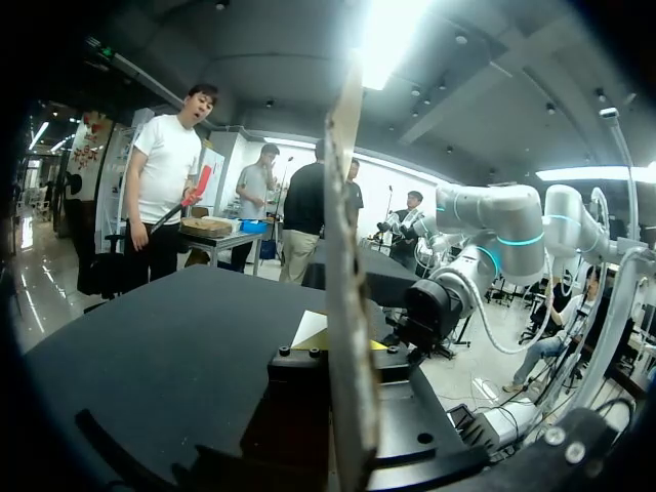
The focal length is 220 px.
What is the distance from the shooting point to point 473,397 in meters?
1.128

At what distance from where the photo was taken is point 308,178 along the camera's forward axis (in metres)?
1.551

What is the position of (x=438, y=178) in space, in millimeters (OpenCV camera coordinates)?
(2357, -1750, 4476)

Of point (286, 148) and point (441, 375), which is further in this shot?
point (286, 148)

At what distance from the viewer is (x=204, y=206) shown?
332.8cm

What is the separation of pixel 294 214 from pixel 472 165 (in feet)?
15.928

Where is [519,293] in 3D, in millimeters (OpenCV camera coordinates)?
(4514, 1005, 3900)

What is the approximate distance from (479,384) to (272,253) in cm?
366.6

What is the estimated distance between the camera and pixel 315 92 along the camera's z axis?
3.068 metres

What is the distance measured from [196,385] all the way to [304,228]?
1.486 metres

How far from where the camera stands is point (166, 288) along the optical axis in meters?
0.442

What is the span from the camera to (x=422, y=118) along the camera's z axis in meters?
2.746

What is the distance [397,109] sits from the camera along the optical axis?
314.6 centimetres

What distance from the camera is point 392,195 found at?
4.204 metres

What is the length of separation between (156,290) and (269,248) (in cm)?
348.3

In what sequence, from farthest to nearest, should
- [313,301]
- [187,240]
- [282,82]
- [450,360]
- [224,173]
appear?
1. [224,173]
2. [282,82]
3. [450,360]
4. [187,240]
5. [313,301]

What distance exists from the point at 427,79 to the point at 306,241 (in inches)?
109.03

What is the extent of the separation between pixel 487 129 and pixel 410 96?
1.488 metres

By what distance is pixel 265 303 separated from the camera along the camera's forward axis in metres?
0.542

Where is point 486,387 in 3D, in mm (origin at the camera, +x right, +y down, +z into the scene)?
(1246, 1130, 1222)

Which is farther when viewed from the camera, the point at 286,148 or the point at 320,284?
the point at 286,148

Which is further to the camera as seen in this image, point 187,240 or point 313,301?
point 187,240

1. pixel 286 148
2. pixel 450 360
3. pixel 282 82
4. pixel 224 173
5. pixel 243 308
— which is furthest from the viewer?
pixel 286 148
